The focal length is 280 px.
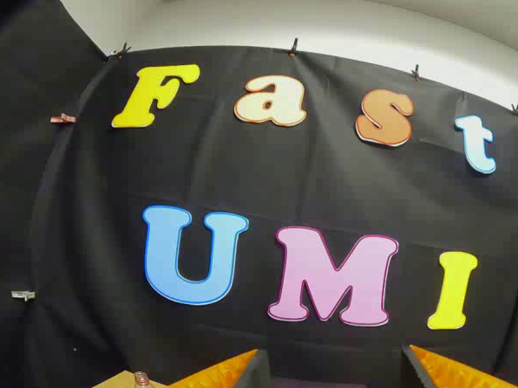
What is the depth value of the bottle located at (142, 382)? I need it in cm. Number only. 43.0
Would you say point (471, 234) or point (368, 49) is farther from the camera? point (368, 49)
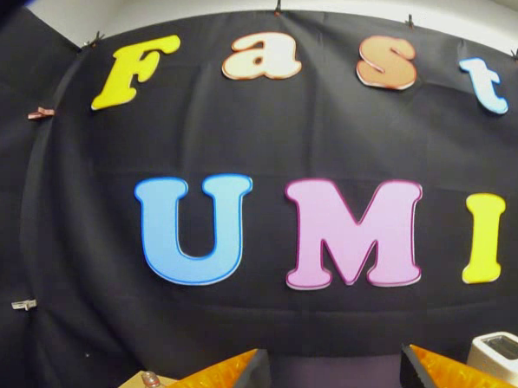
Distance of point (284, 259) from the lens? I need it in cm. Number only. 71.0
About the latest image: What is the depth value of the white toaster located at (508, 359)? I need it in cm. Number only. 32.0
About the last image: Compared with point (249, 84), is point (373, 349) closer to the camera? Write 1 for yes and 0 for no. 1
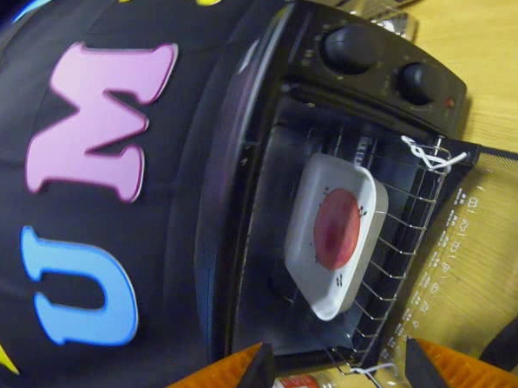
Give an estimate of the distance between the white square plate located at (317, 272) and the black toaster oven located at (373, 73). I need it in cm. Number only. 21.0
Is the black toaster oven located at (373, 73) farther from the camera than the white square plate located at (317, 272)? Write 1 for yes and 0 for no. 0
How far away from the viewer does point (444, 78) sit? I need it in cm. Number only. 16.4
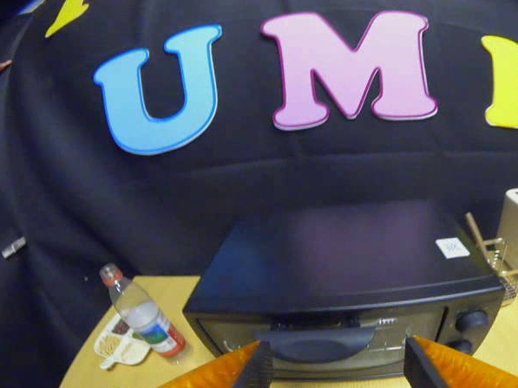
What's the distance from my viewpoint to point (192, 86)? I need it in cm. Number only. 61.6
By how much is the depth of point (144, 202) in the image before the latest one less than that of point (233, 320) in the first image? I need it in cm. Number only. 18.7
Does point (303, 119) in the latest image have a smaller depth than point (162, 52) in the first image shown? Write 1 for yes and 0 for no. 1
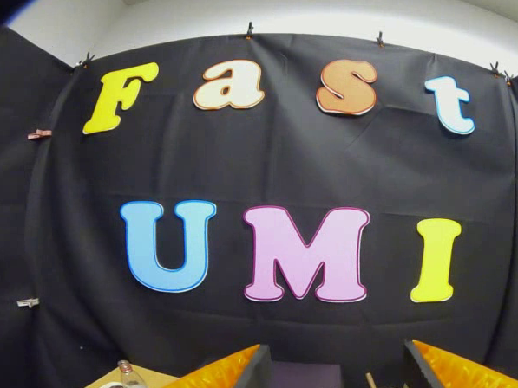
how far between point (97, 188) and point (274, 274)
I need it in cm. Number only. 73.9
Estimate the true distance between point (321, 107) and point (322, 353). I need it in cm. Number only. 92.5
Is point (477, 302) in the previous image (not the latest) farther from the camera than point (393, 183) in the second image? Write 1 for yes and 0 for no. 0
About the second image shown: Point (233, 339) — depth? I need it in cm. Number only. 68.5
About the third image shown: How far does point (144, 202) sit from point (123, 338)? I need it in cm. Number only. 40.6
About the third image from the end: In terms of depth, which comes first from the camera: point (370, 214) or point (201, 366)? point (370, 214)
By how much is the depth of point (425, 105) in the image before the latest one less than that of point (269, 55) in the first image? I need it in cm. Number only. 50.3
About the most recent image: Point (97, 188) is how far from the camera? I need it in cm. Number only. 94.5
